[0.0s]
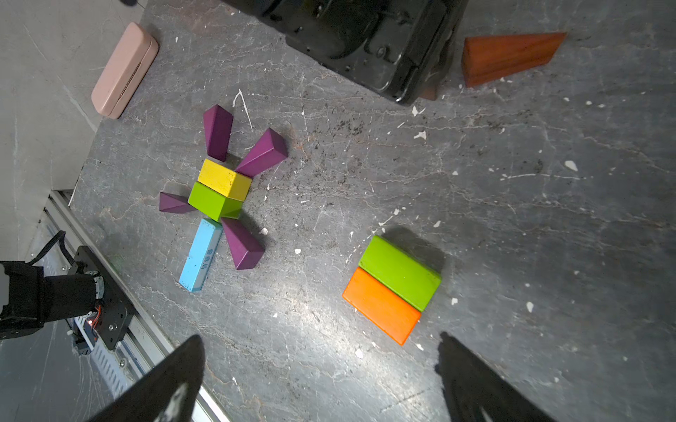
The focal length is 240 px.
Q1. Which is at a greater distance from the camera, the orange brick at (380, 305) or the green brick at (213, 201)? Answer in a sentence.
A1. The farther one is the green brick.

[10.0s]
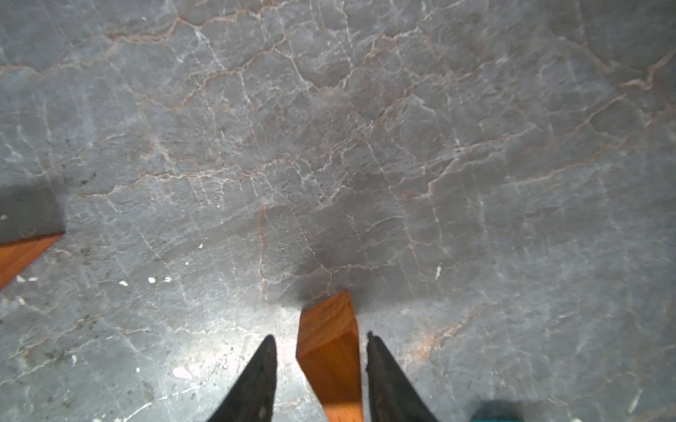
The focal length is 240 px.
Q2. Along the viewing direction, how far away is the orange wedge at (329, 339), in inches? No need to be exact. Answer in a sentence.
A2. It's about 3 inches away.

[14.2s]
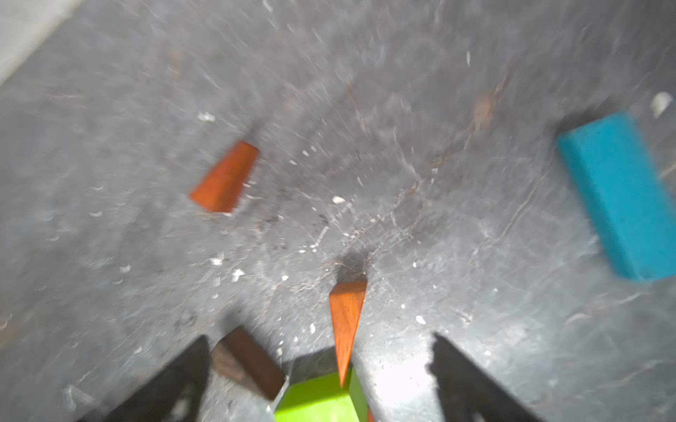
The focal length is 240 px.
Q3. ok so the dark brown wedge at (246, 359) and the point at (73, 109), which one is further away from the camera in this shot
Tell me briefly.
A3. Probably the point at (73, 109).

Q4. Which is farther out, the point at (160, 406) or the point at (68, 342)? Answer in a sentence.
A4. The point at (68, 342) is further away.

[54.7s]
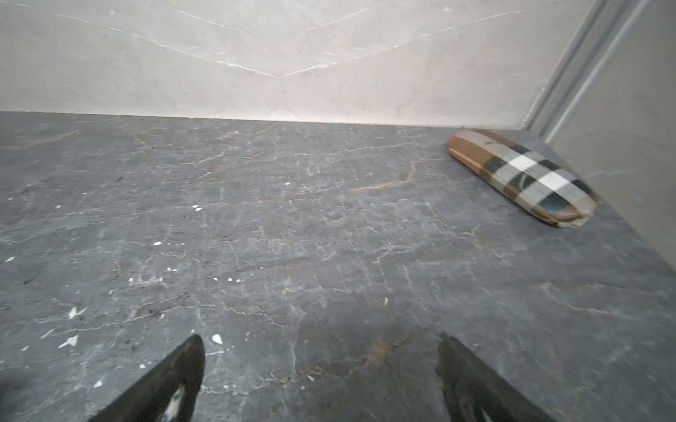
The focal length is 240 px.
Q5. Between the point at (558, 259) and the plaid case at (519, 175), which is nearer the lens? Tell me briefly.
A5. the point at (558, 259)

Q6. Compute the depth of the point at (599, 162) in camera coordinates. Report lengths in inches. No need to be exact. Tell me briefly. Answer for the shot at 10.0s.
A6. 4 inches or so.

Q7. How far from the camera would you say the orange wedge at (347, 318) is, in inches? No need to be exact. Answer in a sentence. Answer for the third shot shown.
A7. I'd estimate 6 inches.

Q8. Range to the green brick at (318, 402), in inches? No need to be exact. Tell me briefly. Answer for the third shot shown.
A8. Depth: 7 inches.

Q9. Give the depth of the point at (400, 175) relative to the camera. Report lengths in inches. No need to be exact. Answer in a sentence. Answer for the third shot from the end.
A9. That's 4 inches.

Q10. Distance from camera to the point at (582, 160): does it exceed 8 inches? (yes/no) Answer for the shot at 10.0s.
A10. no

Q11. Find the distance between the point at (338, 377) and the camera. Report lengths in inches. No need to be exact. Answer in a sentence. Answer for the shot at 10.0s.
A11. It's 3 inches away.

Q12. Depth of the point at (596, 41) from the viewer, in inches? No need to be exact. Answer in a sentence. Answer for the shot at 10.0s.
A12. That's 4 inches.

